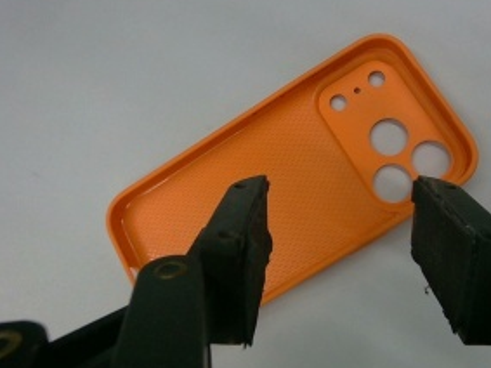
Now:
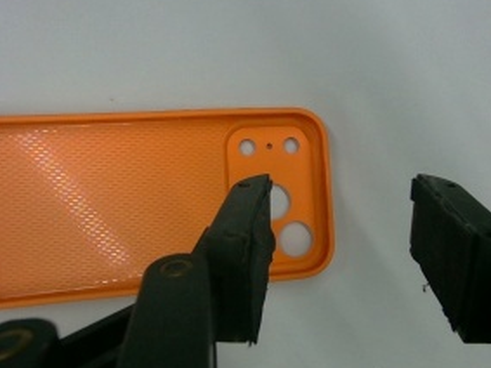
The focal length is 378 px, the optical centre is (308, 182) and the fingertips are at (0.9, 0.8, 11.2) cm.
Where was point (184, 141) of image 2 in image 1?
[283, 126]
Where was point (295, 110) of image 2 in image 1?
[362, 40]
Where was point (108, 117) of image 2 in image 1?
[217, 134]
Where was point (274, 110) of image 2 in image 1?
[343, 51]
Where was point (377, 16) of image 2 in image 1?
out of view
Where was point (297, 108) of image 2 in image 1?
[363, 38]
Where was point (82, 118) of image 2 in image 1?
[199, 147]
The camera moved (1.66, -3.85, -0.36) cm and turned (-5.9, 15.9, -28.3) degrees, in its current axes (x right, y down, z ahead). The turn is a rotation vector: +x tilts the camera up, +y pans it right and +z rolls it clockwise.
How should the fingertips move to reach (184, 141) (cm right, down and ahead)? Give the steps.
Match in image 1: (283, 126)
Lens distortion: small
Without the rotation = (283, 126) rotated by (5.9, -15.9, 28.3) degrees = (218, 51)
Disparity in y = 51 − 141 = -90 px
Pixels from centre = 51 − 182 = -131 px
Depth = (focal length × move down − pixels from centre × move ahead) / disparity = (378 × (-3.85) − (-131) × (-0.36)) / (-90) = (-1455.3 − 47.16) / (-90) = -1502.46 / (-90) = 16.7 cm
Right of the camera = (x − centre x) × depth / focal length = (184 − 308) × 16.7 / 378 = -5.5 cm
Down from the camera = (y − centre y) × depth / focal length = (141 − 182) × 16.7 / 378 = -1.8 cm
Offset = (right, down, depth) − fingertips = (-5.5, -1.8, 16.7) − (0.9, 0.8, 11.2) = (-6.4, -2.6, 5.5) cm
Between the fingers? no
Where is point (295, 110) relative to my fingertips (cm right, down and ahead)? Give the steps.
Match in image 1: (362, 40)
Lens distortion: small
Without the rotation = (362, 40) rotated by (5.9, -15.9, 28.3) degrees = (332, 18)
Disparity in y = 18 − 110 = -92 px
Pixels from centre = 18 − 182 = -164 px
Depth = (focal length × move down − pixels from centre × move ahead) / disparity = (378 × (-3.85) − (-164) × (-0.36)) / (-92) = (-1455.3 − 59.04) / (-92) = -1514.34 / (-92) = 16.5 cm
Right of the camera = (x − centre x) × depth / focal length = (295 − 308) × 16.5 / 378 = -0.6 cm
Down from the camera = (y − centre y) × depth / focal length = (110 − 182) × 16.5 / 378 = -3.1 cm
Offset = (right, down, depth) − fingertips = (-0.6, -3.1, 16.5) − (0.9, 0.8, 11.2) = (-1.5, -3.9, 5.3) cm
Between the fingers? no
